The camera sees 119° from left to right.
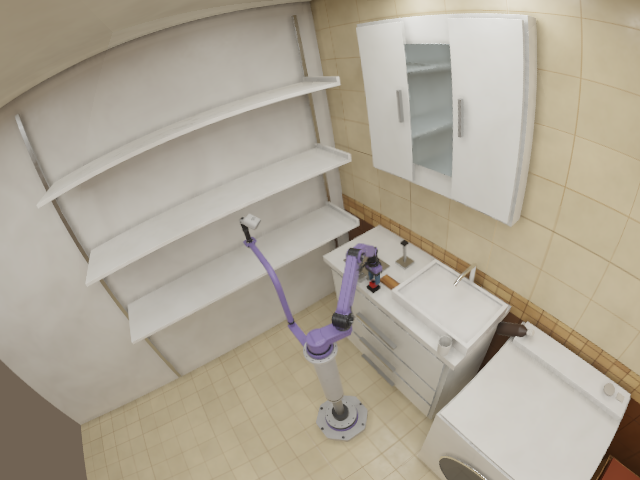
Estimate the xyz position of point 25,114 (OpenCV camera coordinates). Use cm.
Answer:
(-163.8, -69.8, 103.9)

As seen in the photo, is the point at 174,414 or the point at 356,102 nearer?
the point at 356,102

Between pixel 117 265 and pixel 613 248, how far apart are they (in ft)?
7.54

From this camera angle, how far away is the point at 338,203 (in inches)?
101.50

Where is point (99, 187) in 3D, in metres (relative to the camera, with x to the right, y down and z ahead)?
(-1.321, -0.315, 1.492)

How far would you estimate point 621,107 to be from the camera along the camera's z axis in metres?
0.60

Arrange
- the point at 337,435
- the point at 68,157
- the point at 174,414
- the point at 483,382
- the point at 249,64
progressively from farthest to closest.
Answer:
the point at 174,414 > the point at 337,435 > the point at 249,64 > the point at 68,157 > the point at 483,382

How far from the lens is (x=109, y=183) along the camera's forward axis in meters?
1.52

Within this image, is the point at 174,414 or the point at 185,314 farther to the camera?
the point at 174,414

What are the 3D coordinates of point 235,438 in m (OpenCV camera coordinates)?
(-0.636, 1.495, 1.919)

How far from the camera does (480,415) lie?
1054mm

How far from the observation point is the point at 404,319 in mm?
1543

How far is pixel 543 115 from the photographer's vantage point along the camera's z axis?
2.926 ft

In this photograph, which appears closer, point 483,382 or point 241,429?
point 483,382

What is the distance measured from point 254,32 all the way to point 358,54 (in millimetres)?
669

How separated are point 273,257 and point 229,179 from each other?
60.3 cm

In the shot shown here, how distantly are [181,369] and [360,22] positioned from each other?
297.8cm

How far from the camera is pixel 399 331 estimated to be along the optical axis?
5.322 ft

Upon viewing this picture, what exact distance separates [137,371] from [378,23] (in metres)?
3.02

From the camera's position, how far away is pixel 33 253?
1353 mm

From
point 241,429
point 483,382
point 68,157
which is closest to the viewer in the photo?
point 483,382

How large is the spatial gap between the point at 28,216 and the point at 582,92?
2.77m

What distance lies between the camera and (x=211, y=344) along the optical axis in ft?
8.11
